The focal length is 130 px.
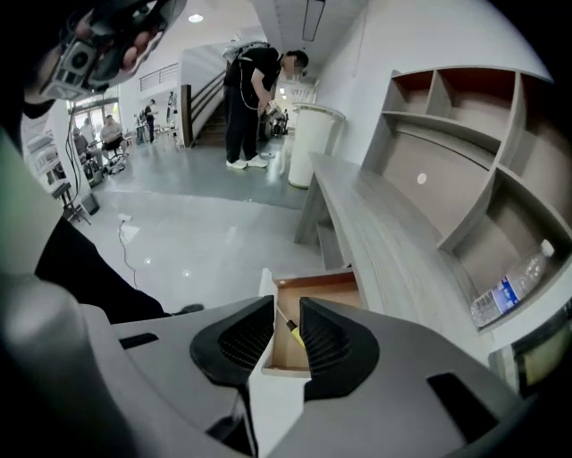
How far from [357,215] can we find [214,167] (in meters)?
1.78

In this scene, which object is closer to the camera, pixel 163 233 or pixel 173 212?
pixel 163 233

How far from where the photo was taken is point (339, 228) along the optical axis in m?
0.25

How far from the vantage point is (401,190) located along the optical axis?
51.5 centimetres

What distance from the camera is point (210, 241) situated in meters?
0.96

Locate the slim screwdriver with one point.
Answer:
(291,330)

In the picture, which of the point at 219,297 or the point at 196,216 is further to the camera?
the point at 196,216

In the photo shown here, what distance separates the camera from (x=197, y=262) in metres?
0.81

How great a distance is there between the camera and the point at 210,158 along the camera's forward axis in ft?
5.56

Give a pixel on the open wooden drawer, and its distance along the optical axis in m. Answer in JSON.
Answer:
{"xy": [321, 282], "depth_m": 0.283}

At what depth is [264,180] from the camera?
55.06 inches

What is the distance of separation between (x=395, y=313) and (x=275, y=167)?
6.134 feet

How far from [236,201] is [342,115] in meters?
1.21

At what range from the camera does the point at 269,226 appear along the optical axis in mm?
1183

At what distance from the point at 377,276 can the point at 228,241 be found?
101.5 centimetres

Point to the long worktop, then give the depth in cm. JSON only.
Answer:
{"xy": [383, 241], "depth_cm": 22.0}

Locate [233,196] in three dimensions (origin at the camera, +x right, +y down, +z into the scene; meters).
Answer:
(-0.451, -0.280, 1.096)

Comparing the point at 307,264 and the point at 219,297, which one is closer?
the point at 219,297

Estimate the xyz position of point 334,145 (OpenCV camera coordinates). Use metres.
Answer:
(0.600, -1.033, 1.454)

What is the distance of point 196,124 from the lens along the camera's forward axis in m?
1.90
